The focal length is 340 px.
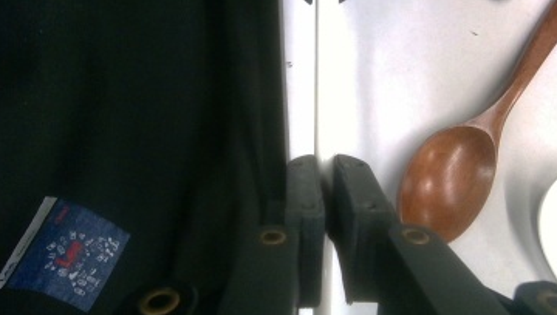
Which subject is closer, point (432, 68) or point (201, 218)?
point (432, 68)

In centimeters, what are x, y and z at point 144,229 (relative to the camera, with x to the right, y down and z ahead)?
(-7.4, 4.0, 18.9)

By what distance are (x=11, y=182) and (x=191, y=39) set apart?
0.112m

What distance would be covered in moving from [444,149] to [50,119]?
19.1 centimetres

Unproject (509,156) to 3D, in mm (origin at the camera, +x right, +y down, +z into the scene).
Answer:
(121, 0, 169)

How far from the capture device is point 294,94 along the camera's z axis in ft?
0.543

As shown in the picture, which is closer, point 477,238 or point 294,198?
point 294,198

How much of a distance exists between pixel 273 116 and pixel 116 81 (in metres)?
0.087

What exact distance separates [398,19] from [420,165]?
0.079 m

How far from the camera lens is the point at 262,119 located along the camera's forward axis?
182mm

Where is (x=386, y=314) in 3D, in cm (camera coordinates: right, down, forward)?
(2.2, 3.2, 6.7)

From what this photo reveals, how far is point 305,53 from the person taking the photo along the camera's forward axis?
0.167 metres

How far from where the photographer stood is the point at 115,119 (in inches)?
7.28

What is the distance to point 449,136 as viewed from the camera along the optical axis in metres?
0.154

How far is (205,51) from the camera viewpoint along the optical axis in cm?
18.9

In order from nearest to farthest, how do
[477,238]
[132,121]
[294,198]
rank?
[294,198] < [477,238] < [132,121]

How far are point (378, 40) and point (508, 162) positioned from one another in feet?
0.304

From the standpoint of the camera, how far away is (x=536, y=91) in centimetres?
17.2

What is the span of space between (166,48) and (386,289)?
0.169 metres

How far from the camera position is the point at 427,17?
0.565ft

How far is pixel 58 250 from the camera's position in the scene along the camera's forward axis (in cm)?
18.5

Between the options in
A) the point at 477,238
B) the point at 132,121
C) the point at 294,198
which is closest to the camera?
the point at 294,198

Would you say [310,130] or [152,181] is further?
[152,181]
